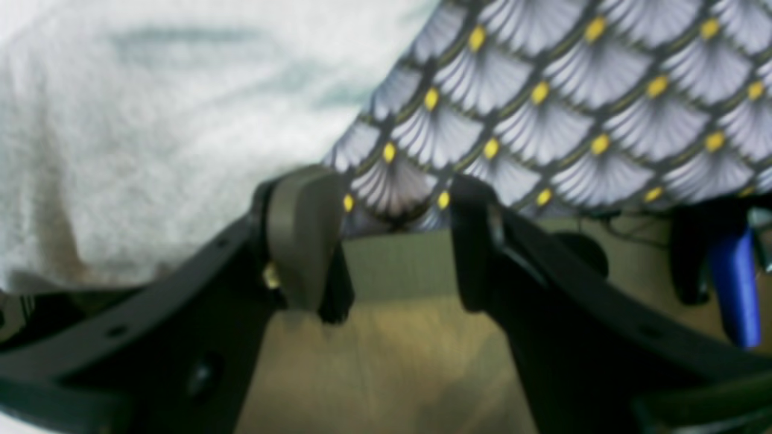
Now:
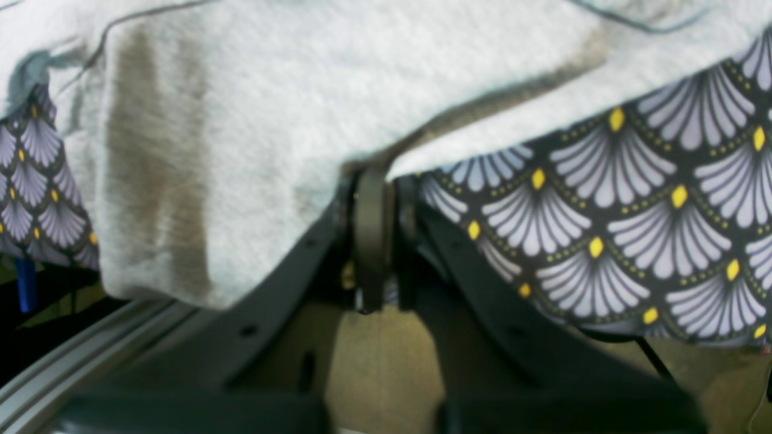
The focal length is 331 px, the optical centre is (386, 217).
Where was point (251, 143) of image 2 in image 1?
[90, 121]
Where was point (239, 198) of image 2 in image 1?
[90, 174]
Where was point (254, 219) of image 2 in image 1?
[108, 192]
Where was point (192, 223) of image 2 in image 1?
[52, 207]
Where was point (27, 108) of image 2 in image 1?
out of view
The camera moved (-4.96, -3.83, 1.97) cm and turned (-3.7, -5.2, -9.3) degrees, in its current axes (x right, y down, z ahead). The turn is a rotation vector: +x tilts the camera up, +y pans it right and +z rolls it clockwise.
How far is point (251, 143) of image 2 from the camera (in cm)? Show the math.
Match in image 1: (90, 121)
Lens distortion: small
Without the rotation = (90, 121) rotated by (3.7, 5.2, 9.3) degrees = (153, 63)
Parallax in x = 153 − 251 = -98 px
Pixels from centre = 153 − 386 = -233 px
Depth = (focal length × move right − pixels from centre × move ahead) ÷ parallax = (331 × (-4.96) − (-233) × 1.97) ÷ (-98) = (-1641.76 − (-459.01)) ÷ (-98) = -1182.75 ÷ (-98) = 12.1 cm
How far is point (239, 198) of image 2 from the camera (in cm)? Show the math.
Match in image 1: (90, 174)
Lens distortion: small
Without the rotation = (90, 174) rotated by (3.7, 5.2, 9.3) degrees = (148, 114)
Parallax in x = 148 − 239 = -91 px
Pixels from centre = 148 − 386 = -238 px
Depth = (focal length × move right − pixels from centre × move ahead) ÷ parallax = (331 × (-4.96) − (-238) × 1.97) ÷ (-91) = (-1641.76 − (-468.86)) ÷ (-91) = -1172.9 ÷ (-91) = 12.9 cm
